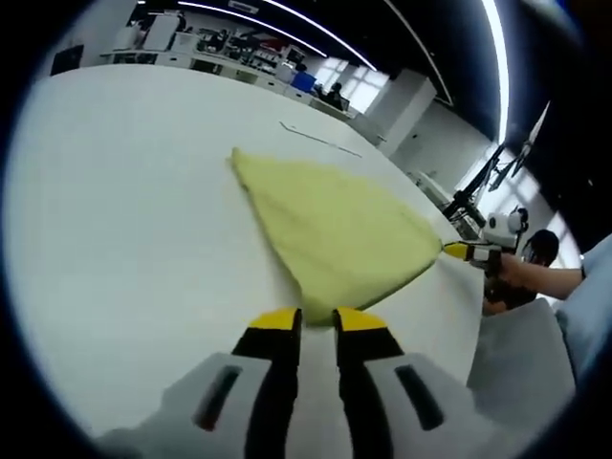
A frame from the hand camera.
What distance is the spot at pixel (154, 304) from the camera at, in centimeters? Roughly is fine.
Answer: Around 8 centimeters
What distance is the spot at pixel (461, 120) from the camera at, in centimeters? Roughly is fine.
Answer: Around 346 centimeters
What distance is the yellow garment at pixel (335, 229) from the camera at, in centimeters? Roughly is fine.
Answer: Around 21 centimeters
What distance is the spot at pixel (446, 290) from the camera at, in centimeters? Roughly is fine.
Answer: Around 27 centimeters
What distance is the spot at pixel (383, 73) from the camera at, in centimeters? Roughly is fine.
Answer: Around 427 centimeters
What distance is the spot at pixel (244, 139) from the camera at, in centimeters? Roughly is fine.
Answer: Around 28 centimeters
